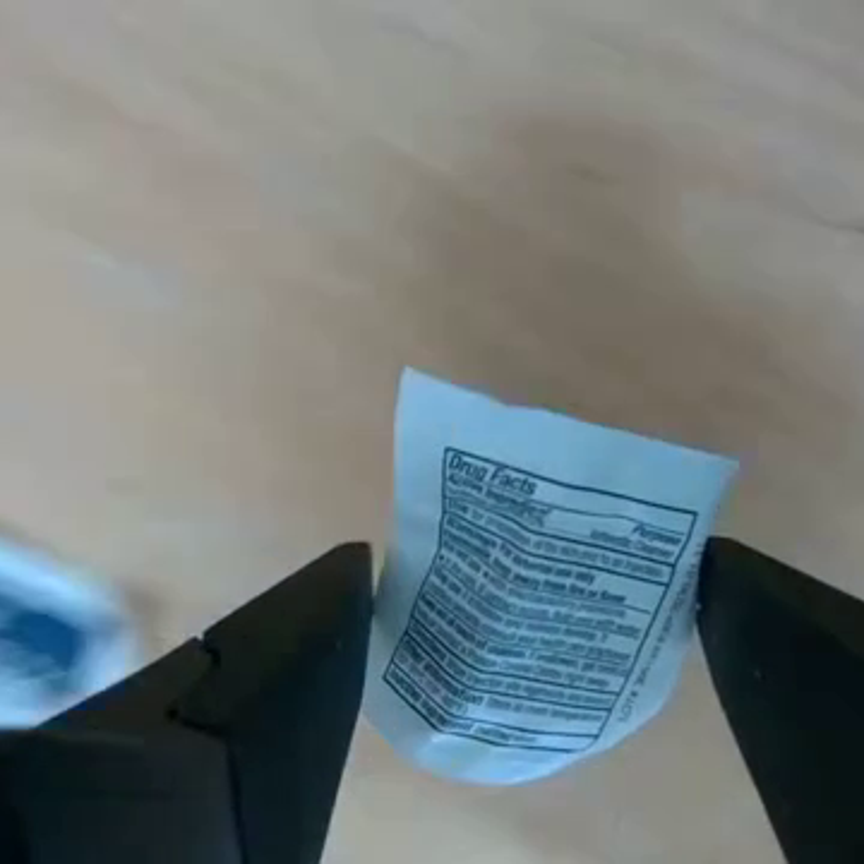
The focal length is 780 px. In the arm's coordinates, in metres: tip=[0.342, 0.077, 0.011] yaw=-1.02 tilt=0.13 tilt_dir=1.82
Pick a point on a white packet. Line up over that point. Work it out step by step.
White packet: pixel (534, 639)
Spot straight below the gripper: (530, 566)
Error right in the picture ≈ 0.001 m
Error up in the picture ≈ -0.008 m
Picture right, in the arm's axes = (cos(yaw), sin(yaw)) = (cos(-1.02), sin(-1.02)) = (0.523, -0.852)
Picture up, in the arm's axes = (-sin(yaw), cos(yaw)) = (0.852, 0.523)
Move = error right × picture right + error up × picture up = 0.001 × (0.523, -0.852) + (-0.008) × (0.852, 0.523) = (-0.006, -0.005) m
New position = tip + move = (0.342, 0.077) + (-0.006, -0.005) = (0.336, 0.072) m
Distance to move = √((-0.006)² + (-0.005)²) = 0.008 m
Already lined up (within 0.02 m)? 0.008 < 0.02, so yes
